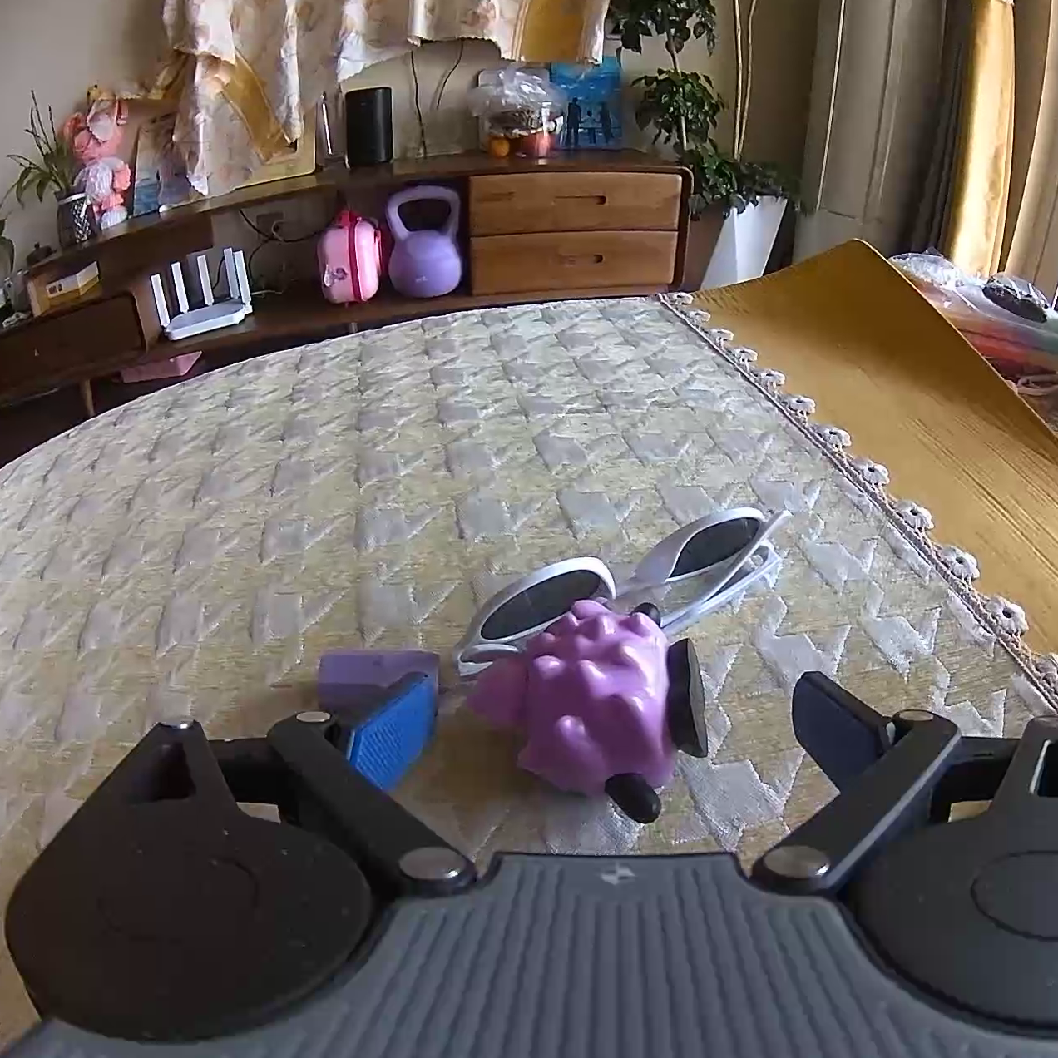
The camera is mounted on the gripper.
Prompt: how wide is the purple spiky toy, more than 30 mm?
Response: Yes

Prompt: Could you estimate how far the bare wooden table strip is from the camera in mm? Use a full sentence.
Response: The bare wooden table strip appears at a camera distance of 366 mm.

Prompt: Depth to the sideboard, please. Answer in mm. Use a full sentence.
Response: The camera sees the sideboard at a depth of 1328 mm.

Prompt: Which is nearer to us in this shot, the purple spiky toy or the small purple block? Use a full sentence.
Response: Of the small purple block and the purple spiky toy, the one nearer the lens is the purple spiky toy.

